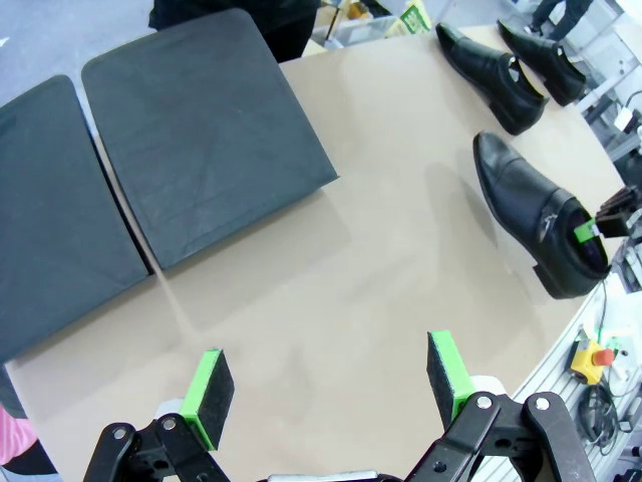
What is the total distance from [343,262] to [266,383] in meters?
0.168

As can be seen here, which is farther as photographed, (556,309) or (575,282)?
(556,309)

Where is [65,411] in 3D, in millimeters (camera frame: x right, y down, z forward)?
(-288, 184, 305)

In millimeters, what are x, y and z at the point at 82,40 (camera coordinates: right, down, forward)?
(-1304, -1117, 1438)

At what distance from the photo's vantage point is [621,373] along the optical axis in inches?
25.68

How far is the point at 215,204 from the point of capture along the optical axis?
1.154 feet

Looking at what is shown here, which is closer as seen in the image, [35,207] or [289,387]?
[35,207]

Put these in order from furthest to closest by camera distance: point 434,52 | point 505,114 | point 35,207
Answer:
point 434,52
point 505,114
point 35,207

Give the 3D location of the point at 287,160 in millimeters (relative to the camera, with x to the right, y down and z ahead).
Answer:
(-38, -93, 383)

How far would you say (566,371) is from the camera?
63.5 cm

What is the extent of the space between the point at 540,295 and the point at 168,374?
0.535 meters

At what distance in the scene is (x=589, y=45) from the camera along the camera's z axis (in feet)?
8.187

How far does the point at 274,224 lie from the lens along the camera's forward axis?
432mm

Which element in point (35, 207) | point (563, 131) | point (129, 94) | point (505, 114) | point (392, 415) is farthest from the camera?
point (563, 131)

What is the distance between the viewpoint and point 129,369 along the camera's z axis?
0.343 metres

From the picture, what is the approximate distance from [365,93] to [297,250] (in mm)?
279

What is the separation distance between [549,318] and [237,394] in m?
0.473

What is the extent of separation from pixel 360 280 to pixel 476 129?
35.6cm

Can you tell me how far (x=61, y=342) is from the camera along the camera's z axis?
0.327 meters

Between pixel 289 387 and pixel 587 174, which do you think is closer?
pixel 289 387

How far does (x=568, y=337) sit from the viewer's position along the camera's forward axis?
0.661 m

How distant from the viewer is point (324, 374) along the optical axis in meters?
0.394

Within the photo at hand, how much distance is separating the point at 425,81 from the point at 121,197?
513mm
